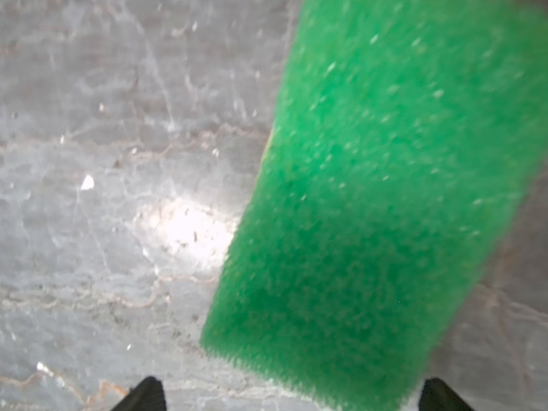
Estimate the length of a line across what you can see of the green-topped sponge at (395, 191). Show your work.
Actual size ≈ 7.9 cm
Edge pixels: (270, 140), (500, 235)
Size in the image = √((500 − 270)² + (235 − 140)²) = 249 px
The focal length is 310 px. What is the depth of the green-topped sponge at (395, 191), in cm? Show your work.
Depth = focal length × actual size ÷ size in the image = 310 × 7.9 ÷ 249 = 9.8 cm
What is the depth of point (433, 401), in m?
0.09
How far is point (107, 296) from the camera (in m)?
0.13
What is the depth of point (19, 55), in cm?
11.1
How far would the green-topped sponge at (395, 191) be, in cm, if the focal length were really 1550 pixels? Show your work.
Depth = focal length × actual size ÷ size in the image = 1550 × 7.9 ÷ 249 = 49.2 cm
